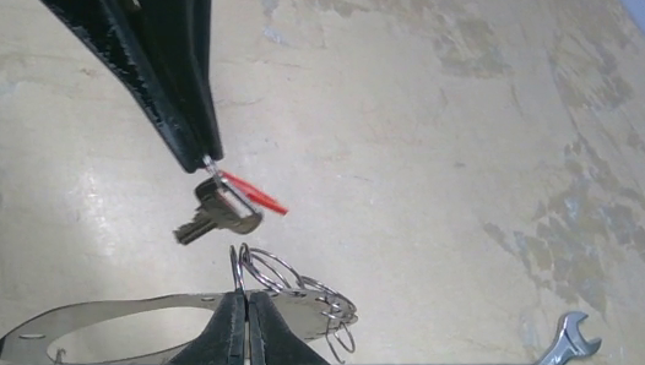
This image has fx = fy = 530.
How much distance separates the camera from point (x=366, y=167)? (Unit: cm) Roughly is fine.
43cm or so.
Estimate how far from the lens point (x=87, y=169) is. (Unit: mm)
343mm or so.
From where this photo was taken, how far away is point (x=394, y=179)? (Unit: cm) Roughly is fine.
I'd say 43cm.
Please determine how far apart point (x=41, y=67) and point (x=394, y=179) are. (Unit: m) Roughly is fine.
Around 0.28m.
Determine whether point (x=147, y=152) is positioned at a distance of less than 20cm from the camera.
no
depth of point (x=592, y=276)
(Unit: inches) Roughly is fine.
The depth is 18in.
